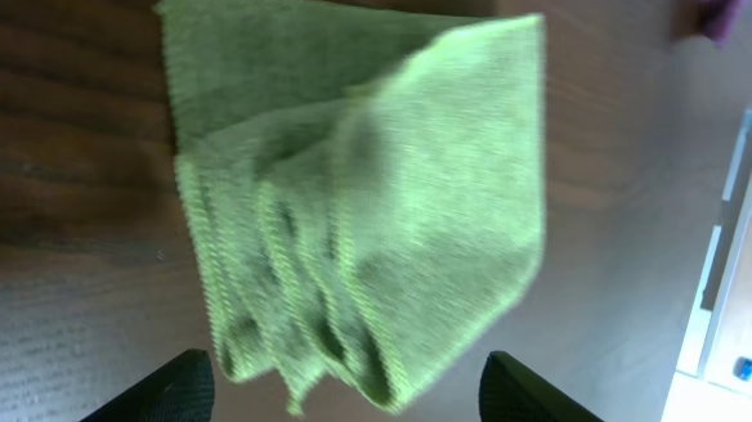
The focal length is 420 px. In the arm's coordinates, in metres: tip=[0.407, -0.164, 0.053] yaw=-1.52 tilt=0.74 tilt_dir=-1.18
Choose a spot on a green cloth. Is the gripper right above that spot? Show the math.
Green cloth: pixel (358, 111)
Where the gripper would land: (249, 310)
Gap right in the image ≈ 0.032 m
Gap up in the image ≈ 0.058 m
Image right, in the arm's axes = (cos(yaw), sin(yaw)) = (cos(-1.52), sin(-1.52)) = (0.051, -0.999)
Image up, in the arm's axes = (-sin(yaw), cos(yaw)) = (0.999, 0.051)
Move = gap right × image right + gap up × image up = 0.032 × (0.051, -0.999) + 0.058 × (0.999, 0.051) = (0.060, -0.029) m
Target = tip + move = (0.407, -0.164) + (0.060, -0.029) = (0.467, -0.193) m
Length of the move = √(0.060² + (-0.029)²) = 0.067 m
Lined up (within 0.02 m)? 0.067 ≥ 0.02, so no
